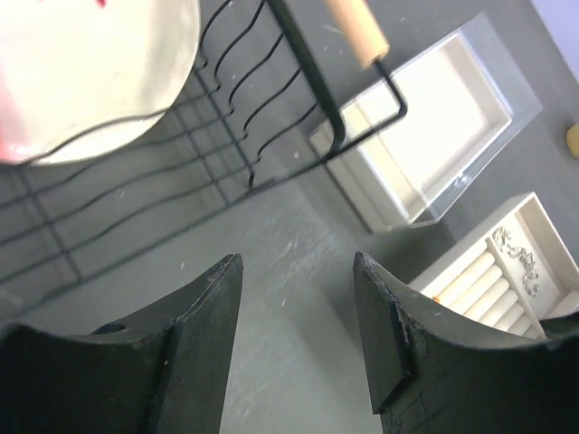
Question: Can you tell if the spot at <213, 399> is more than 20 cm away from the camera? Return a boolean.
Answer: False

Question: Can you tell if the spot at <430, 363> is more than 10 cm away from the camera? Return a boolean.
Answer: False

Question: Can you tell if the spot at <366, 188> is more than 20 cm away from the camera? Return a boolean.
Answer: True

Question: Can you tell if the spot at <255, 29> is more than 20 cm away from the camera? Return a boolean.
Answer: True

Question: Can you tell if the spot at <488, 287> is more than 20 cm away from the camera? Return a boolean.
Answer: True

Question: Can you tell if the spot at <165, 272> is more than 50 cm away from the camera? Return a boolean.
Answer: False

